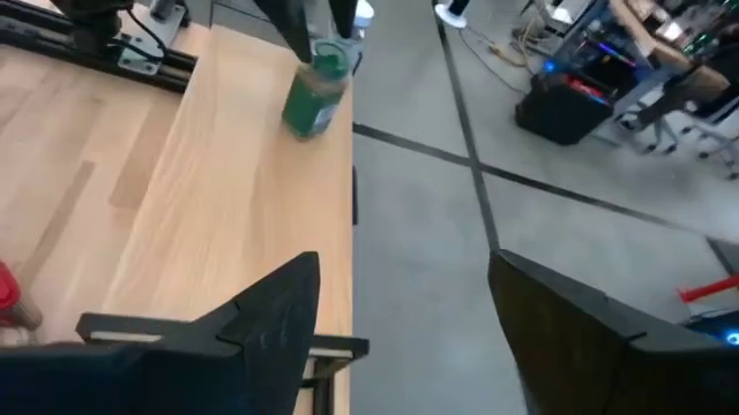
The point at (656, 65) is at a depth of 244.7 cm.
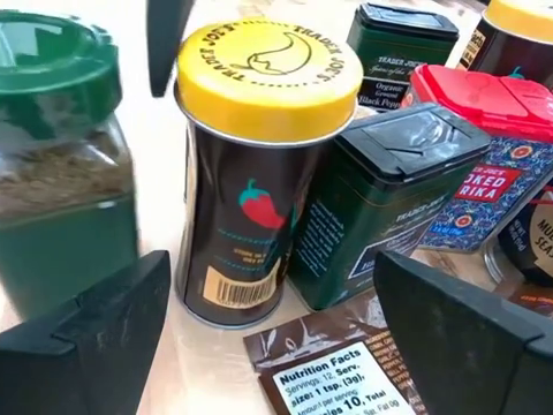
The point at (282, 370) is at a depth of 14.3 cm.
